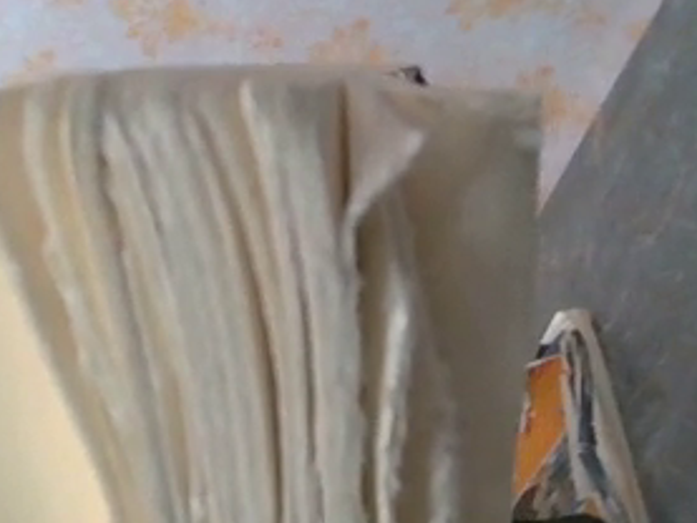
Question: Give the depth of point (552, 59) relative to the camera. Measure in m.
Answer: 0.640 m

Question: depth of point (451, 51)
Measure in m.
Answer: 0.637 m

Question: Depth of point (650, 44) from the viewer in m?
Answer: 0.593 m

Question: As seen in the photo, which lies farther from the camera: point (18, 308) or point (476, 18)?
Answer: point (476, 18)

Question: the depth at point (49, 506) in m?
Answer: 0.060 m

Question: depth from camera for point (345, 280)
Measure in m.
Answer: 0.059 m

